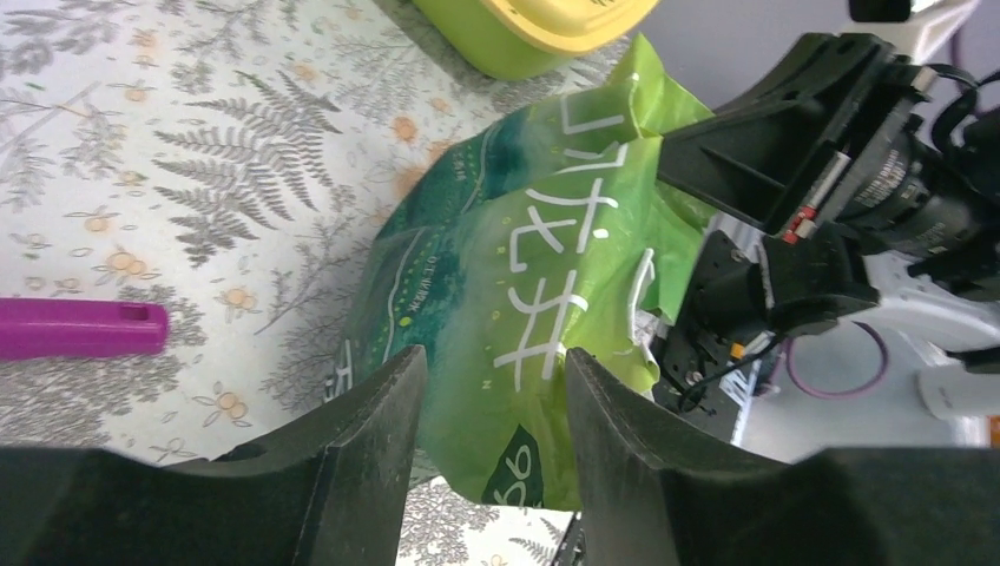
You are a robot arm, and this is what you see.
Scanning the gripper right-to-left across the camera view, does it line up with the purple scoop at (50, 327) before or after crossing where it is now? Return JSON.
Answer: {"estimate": "after"}
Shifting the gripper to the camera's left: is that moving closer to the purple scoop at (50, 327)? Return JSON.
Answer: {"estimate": "yes"}
